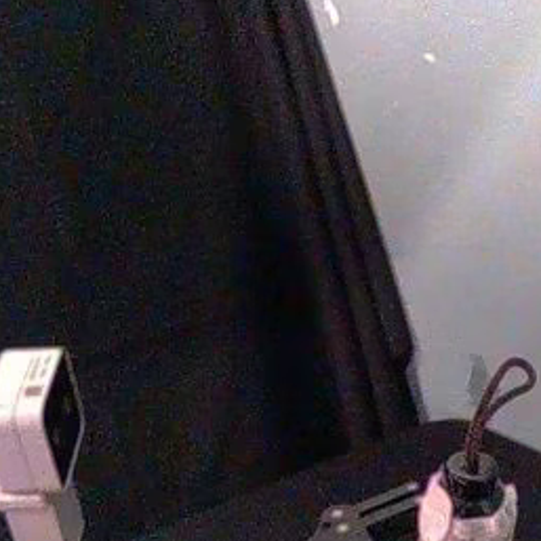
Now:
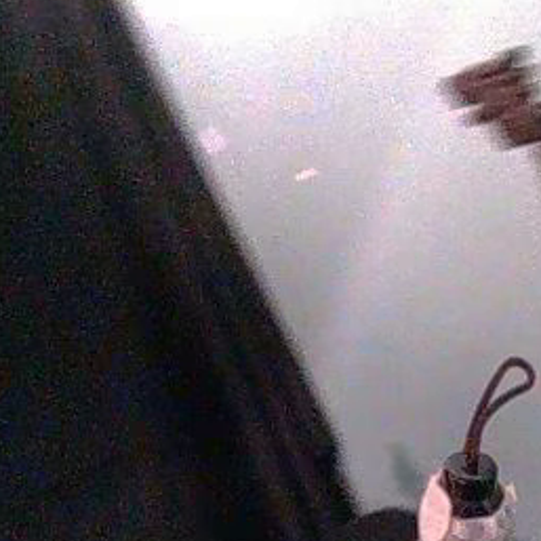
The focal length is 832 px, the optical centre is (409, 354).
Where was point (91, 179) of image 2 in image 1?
[202, 35]
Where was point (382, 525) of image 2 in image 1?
[451, 435]
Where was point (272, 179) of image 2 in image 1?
[389, 60]
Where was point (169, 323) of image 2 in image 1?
[262, 196]
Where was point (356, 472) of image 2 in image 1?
[431, 378]
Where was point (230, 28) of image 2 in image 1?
out of view
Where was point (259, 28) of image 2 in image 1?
out of view
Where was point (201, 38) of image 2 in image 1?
out of view
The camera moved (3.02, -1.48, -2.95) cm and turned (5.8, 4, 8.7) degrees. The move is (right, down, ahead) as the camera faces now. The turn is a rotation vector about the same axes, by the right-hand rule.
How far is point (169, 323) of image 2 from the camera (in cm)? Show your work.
In image 1: (262, 196)
Lens distortion: small
With the camera's turn undone = (262, 196) rotated by (-5.8, -4, -8.7) degrees = (188, 308)
Parallax in x = 188 - 169 = 19 px
Pixels from centre = 188 - 409 = -221 px
Depth = (focal length · move right - pixels from centre · move ahead) / parallax = (832 · 3.02 - (-221) · (-2.95)) / 19 = (2512.64 - 651.95) / 19 = 1860.69 / 19 = 97.9 cm
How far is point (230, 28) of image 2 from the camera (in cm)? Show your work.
In image 1: out of view, so can't triangulate
Estimated depth ≈ 77.4 cm
